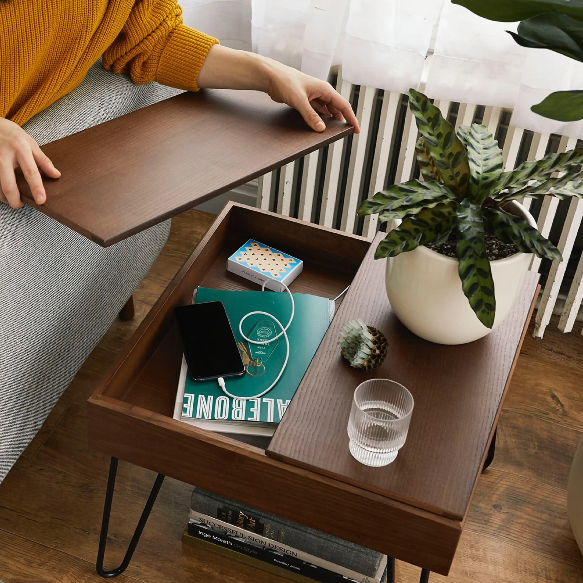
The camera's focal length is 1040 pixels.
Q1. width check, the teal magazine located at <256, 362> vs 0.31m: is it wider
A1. no

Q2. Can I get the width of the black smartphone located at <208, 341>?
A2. 0.08m

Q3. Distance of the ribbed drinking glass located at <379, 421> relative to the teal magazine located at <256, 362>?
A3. 0.30m

